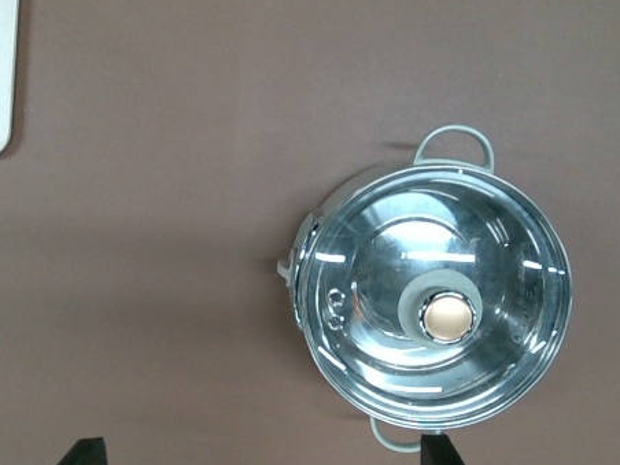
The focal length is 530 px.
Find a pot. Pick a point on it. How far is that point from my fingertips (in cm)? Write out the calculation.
Where the fingertips would meet: pixel (264, 445), depth ~ 16.4 cm
Pot: pixel (425, 276), depth ~ 43.9 cm
Ahead = object depth - fingertip depth = 43.9 - 16.4 = 27.5 cm
Right of the fingertips ~ 11.5 cm
Down from the fingertips ~ -4.0 cm
Straight-line distance = sqrt(ahead**2 + right**2 + down**2) = sqrt(27.5**2 + 11.5**2 + (-4.0)**2) = 30.1 cm
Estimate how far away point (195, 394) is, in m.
0.629
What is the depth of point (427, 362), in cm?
55.8
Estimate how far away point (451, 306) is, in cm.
41.8
